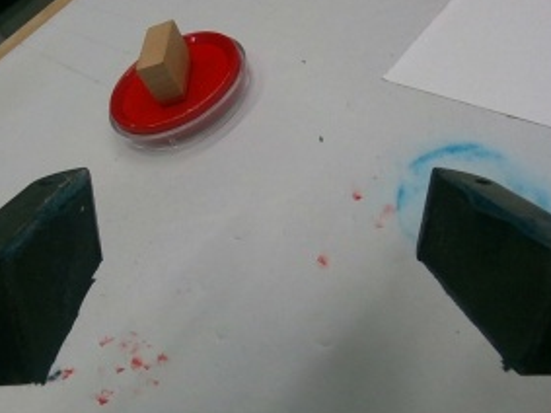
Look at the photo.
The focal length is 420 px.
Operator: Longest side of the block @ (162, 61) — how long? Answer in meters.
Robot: approx. 0.040m
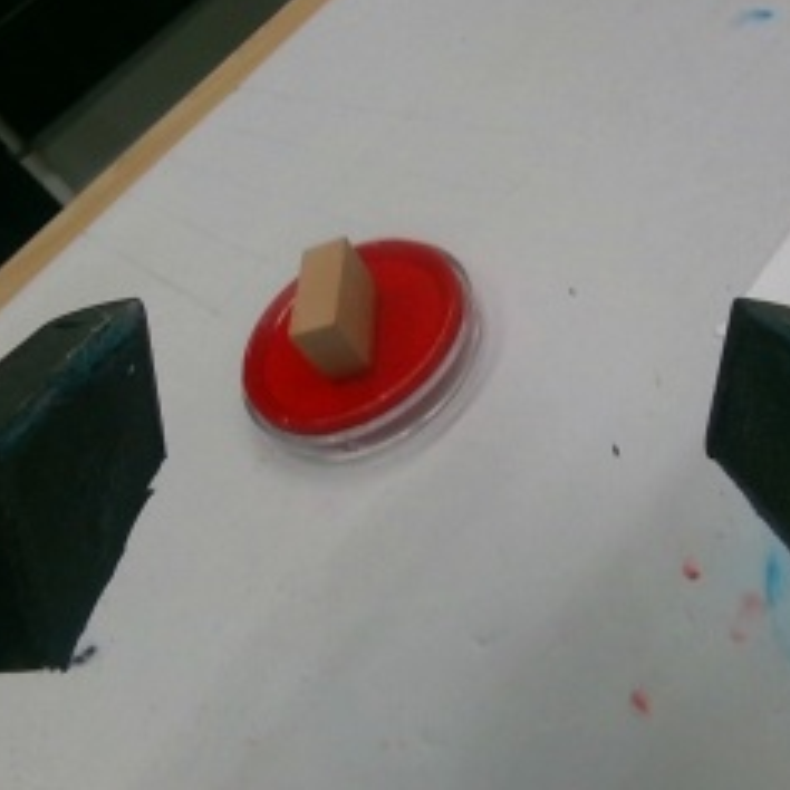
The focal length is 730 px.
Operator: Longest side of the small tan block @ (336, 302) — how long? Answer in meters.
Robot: approx. 0.041m
